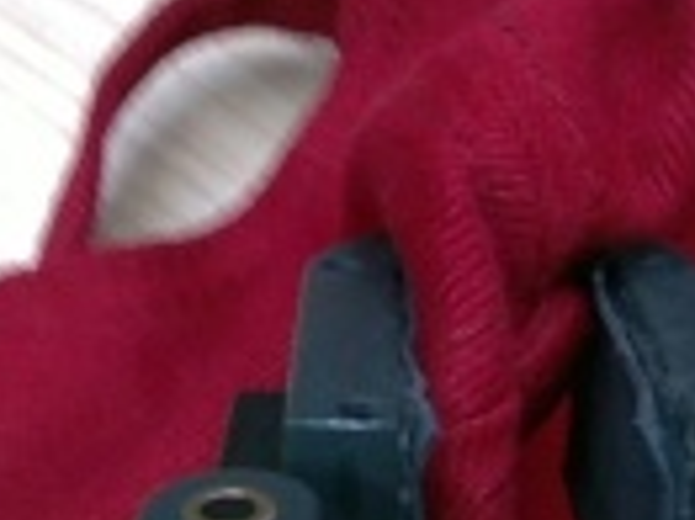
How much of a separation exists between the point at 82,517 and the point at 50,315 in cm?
3.5

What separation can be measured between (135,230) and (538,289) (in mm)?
98

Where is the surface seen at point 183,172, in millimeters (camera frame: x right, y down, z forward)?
(-26, -14, 184)

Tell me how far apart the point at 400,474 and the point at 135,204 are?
0.114 m

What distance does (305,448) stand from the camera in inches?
2.96

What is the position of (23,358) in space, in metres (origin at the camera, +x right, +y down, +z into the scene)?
(-0.043, 0.013, 0.157)

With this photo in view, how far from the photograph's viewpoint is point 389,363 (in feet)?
0.271

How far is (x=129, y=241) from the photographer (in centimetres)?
16.8

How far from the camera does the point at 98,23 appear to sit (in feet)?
0.660

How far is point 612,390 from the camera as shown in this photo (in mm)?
87

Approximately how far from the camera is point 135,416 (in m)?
0.150

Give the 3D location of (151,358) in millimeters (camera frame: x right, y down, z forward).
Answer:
(-26, 13, 157)

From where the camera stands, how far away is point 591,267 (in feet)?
0.317

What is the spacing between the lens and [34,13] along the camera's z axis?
20.4 centimetres

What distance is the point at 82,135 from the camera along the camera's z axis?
184 millimetres
